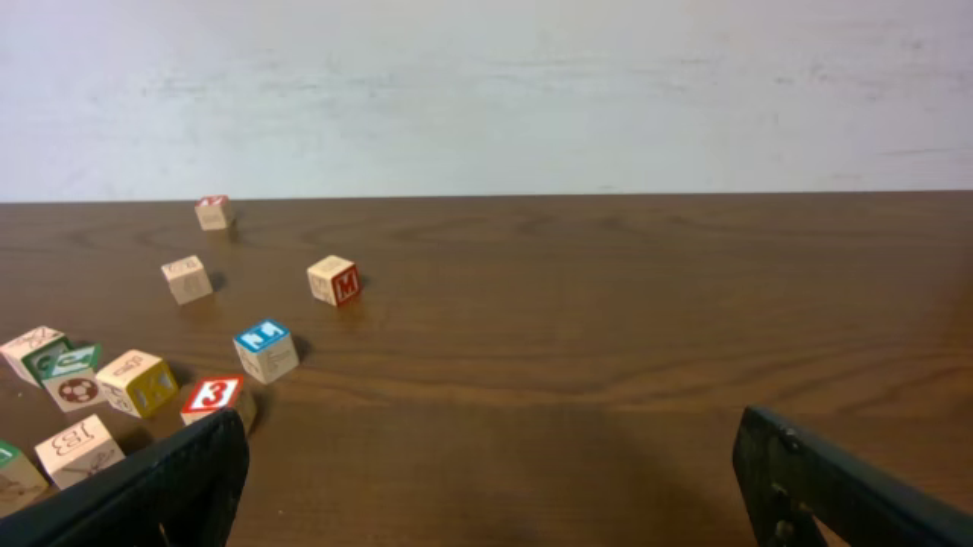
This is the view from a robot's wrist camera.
### Does the gripper lie to the left of the green-faced cube at [69, 380]? (Y/N)
N

### Considering only straight-line distance, is the pale block at [79, 450] more than 20 cm from the gripper's fingertips? (Y/N)
Y

